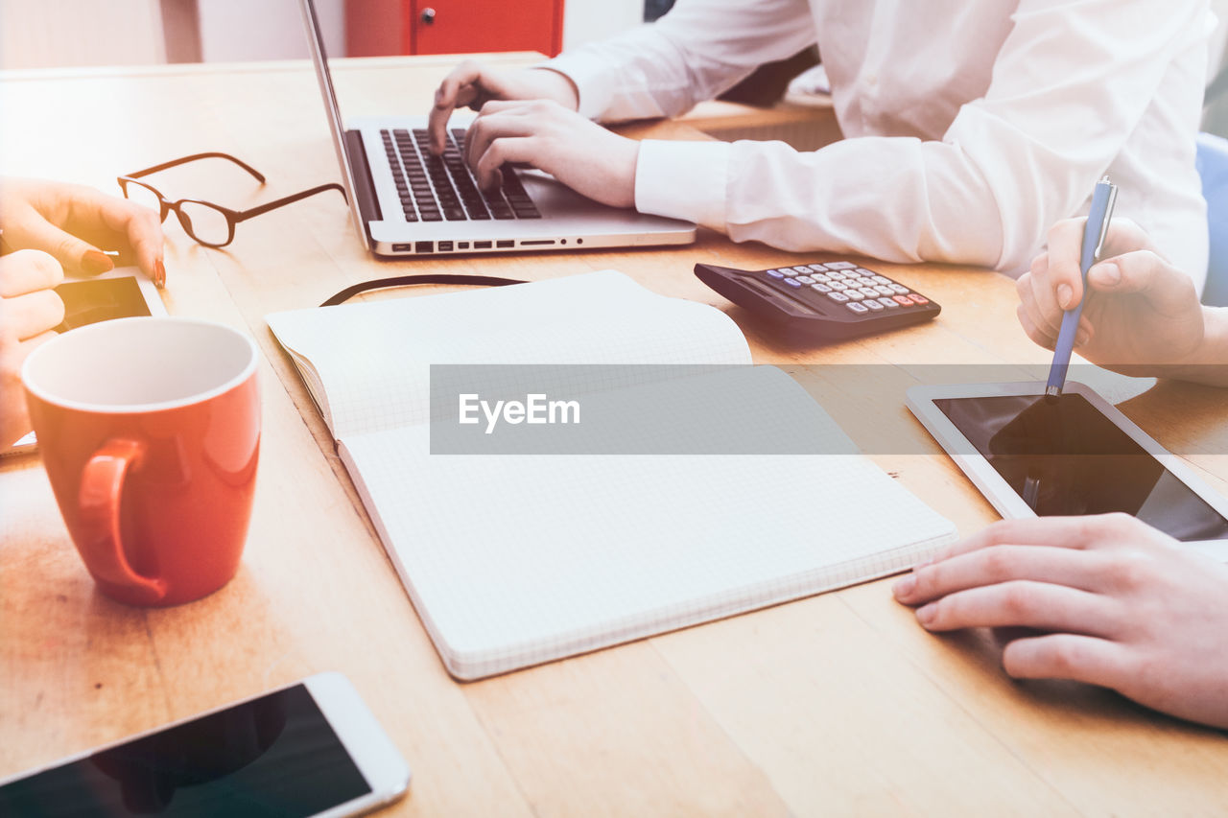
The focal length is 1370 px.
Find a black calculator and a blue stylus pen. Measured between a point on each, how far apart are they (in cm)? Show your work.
Black calculator: at (820, 298), depth ≈ 72.9 cm
Blue stylus pen: at (1084, 266), depth ≈ 66.3 cm
Difference in the image plane ≈ 11.8 cm
Depth difference = 72.9 - 66.3 = 6.6 cm
Total distance = √(difference in the image plane² + depth difference²) = √(11.8² + 6.6²) = 13.5 cm
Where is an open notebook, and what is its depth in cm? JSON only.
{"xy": [592, 511], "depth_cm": 55.4}
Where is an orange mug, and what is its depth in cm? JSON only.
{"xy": [152, 450], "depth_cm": 47.3}
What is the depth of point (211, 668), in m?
0.487
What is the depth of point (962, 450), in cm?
62.2
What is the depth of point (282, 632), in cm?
50.3
